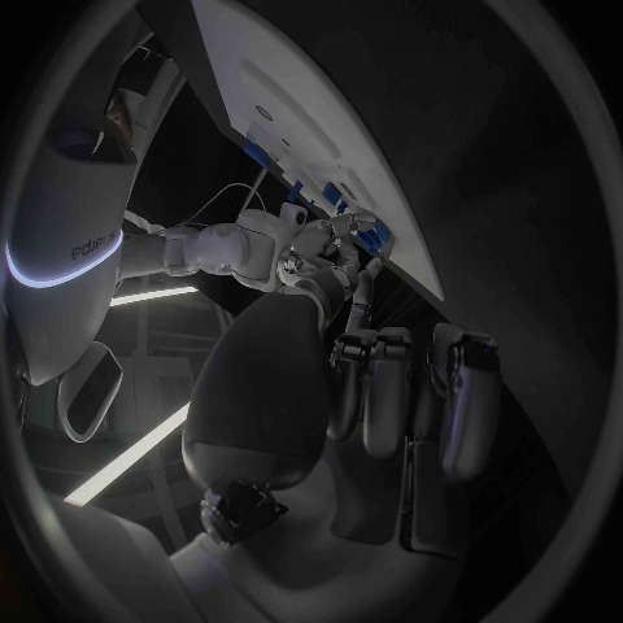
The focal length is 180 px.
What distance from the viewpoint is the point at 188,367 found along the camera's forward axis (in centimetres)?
190.4

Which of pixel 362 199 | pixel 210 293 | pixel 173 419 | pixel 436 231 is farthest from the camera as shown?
pixel 210 293

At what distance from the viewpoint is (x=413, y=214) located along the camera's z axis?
14.4 cm

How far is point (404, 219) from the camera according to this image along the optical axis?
0.515 feet

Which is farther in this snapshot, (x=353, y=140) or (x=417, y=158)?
(x=353, y=140)

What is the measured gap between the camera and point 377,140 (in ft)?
0.334

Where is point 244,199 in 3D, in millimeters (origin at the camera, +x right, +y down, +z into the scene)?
(-528, -693, 1182)

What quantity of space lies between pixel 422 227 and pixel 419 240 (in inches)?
0.64

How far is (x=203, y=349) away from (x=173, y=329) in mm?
496

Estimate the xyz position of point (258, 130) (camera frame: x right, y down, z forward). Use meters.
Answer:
(-0.088, -0.233, 0.216)

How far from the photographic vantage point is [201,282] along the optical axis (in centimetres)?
134.3

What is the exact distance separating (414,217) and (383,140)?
0.074 metres

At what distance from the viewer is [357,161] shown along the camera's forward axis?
0.441 feet

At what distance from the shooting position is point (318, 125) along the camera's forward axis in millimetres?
122

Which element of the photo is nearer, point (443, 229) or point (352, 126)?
point (352, 126)

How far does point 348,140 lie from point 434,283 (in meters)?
0.193

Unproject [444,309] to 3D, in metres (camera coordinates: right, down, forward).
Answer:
(0.244, -0.005, 0.275)

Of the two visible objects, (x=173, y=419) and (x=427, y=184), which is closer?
(x=427, y=184)

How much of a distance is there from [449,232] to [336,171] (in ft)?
0.419

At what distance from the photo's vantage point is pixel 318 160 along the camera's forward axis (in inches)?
6.68

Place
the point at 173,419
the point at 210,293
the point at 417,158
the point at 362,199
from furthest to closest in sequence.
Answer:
1. the point at 210,293
2. the point at 173,419
3. the point at 362,199
4. the point at 417,158

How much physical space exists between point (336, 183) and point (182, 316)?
2.825m

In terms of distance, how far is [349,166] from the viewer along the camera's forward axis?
0.505ft
